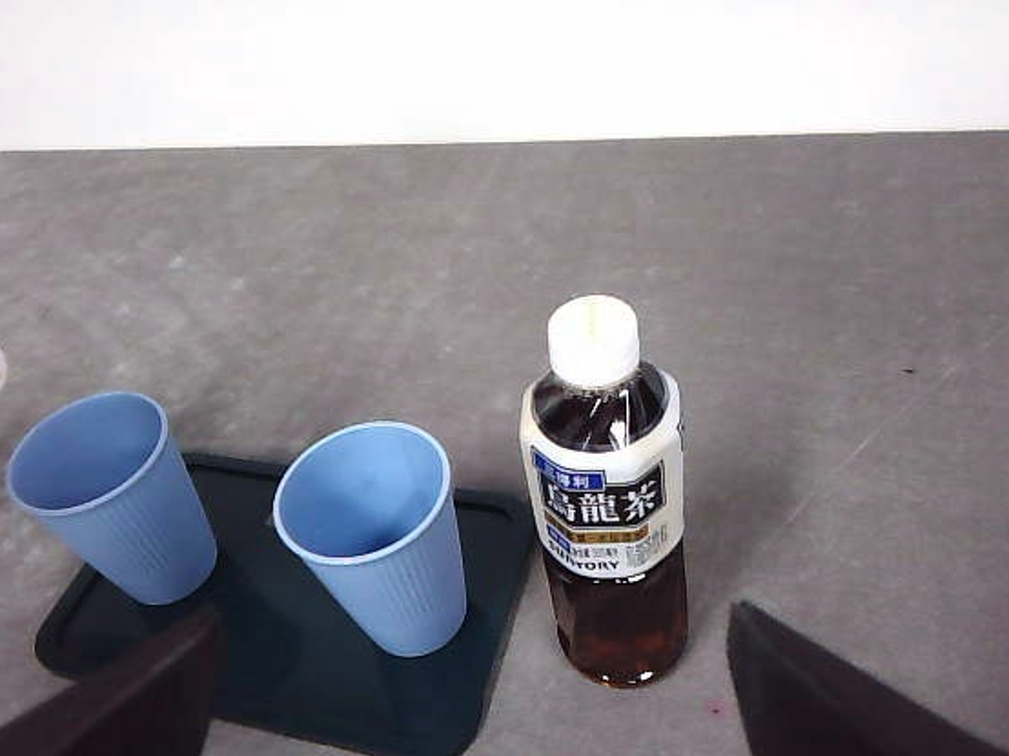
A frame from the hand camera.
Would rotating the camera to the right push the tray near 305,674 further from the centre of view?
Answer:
Yes
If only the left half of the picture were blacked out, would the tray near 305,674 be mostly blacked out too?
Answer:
Yes
